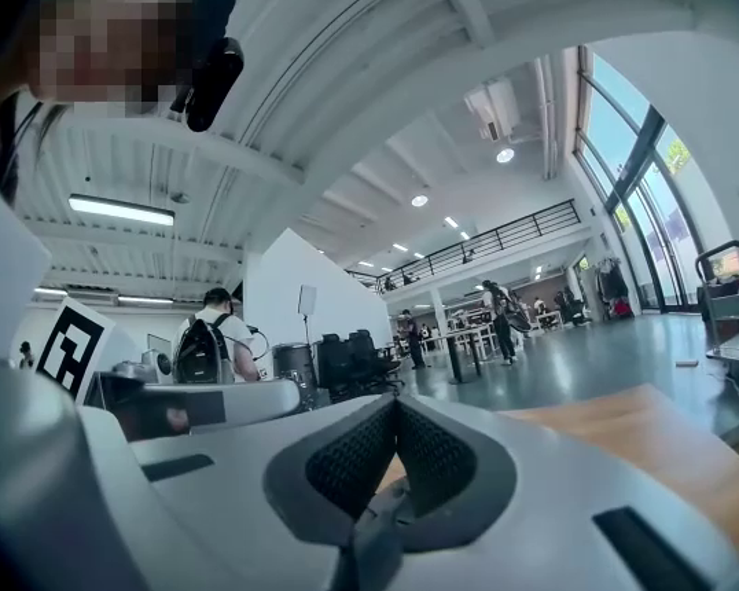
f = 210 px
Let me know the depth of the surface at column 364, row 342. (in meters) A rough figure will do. 4.0
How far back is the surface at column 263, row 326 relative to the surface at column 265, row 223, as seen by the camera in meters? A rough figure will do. 0.5
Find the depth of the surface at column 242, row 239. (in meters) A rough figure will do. 3.1
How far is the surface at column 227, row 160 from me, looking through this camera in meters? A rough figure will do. 1.5
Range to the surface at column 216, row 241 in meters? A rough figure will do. 2.9
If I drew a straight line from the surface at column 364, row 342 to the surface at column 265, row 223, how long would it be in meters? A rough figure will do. 2.7
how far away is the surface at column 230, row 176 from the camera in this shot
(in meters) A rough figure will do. 1.9
